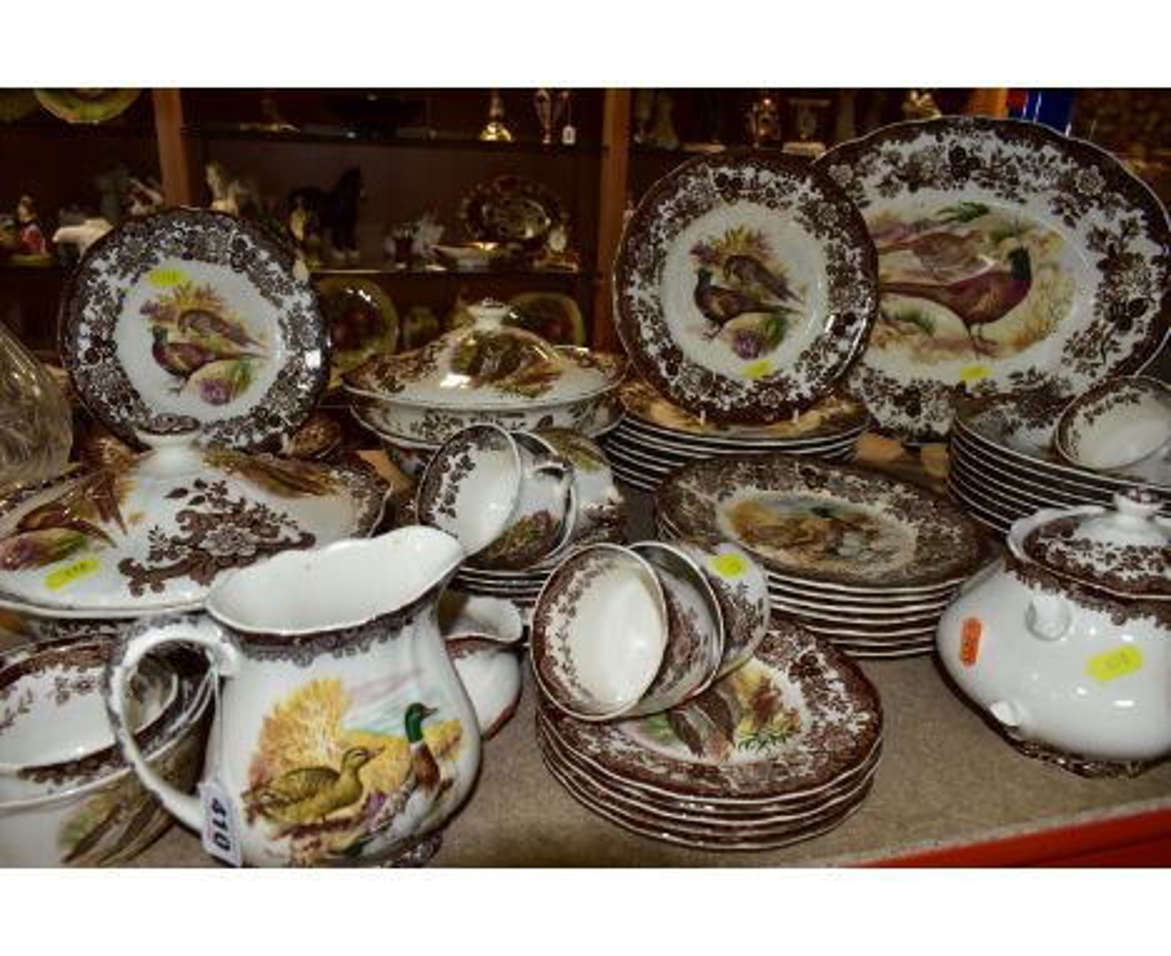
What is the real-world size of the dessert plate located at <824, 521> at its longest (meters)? 0.225 m
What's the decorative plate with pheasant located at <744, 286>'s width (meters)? 0.201 m
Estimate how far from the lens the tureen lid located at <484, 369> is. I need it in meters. 0.933 m
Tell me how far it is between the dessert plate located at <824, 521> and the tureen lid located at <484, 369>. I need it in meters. 0.256 m
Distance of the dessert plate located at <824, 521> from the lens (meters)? 0.941 m
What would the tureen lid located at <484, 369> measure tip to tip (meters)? 0.191 m
